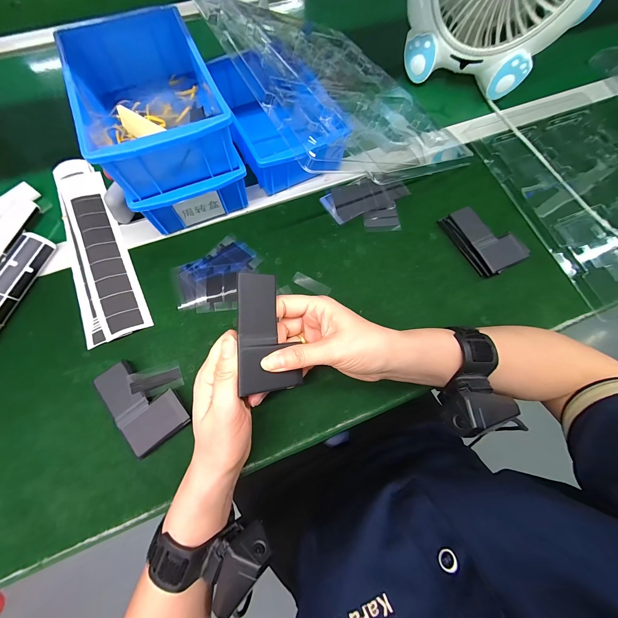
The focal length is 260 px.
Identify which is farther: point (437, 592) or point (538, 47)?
point (538, 47)

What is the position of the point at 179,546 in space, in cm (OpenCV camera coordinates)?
(-10.0, 18.3, 20.2)

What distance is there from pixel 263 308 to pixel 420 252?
0.24m

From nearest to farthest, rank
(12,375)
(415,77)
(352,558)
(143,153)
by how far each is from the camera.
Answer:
(352,558) < (143,153) < (12,375) < (415,77)

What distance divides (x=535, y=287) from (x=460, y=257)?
0.346 feet

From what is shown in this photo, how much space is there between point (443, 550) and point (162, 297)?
35.8 cm

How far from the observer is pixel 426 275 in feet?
1.11

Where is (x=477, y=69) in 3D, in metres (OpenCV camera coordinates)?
(0.284, -0.403, 0.442)

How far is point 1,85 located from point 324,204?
0.60 m

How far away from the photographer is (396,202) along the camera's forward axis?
0.38 metres

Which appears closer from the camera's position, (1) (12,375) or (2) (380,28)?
(1) (12,375)

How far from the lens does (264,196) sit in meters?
0.38

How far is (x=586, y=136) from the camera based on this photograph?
0.47 m

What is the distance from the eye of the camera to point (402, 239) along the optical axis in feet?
1.19

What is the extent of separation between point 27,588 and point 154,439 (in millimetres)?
1405

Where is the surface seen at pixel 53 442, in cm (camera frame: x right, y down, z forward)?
(-26.4, 13.8, 27.2)

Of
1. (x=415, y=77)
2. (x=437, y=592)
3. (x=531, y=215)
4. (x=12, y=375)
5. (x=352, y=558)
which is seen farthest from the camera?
(x=415, y=77)

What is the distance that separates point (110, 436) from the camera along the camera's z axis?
10.75 inches

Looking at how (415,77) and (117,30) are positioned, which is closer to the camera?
(117,30)

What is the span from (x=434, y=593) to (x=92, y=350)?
0.38 meters

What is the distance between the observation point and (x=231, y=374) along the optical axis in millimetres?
199

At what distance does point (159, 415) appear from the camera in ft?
0.89

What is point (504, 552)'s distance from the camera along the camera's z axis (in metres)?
0.16
